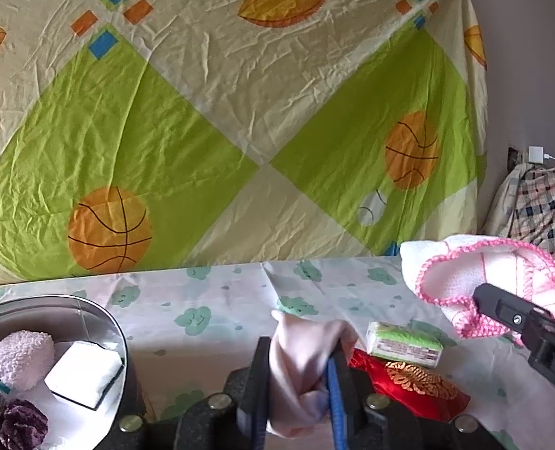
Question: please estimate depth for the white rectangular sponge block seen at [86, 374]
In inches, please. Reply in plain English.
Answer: From where the picture was taken, the white rectangular sponge block seen at [86, 374] is about 6.6 in away.

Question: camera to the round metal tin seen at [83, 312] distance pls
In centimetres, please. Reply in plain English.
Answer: The round metal tin seen at [83, 312] lies at roughly 22.3 cm from the camera.

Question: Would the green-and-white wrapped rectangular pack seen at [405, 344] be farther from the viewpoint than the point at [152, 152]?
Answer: nope

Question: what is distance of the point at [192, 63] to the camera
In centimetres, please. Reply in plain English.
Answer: In this image, the depth of the point at [192, 63] is roughly 37.0 cm.

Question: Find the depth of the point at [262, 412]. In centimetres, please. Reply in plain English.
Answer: The point at [262, 412] is at a depth of 7.7 cm.

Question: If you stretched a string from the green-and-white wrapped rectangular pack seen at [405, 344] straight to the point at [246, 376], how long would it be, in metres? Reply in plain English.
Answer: The real-world distance between the green-and-white wrapped rectangular pack seen at [405, 344] and the point at [246, 376] is approximately 0.185 m.

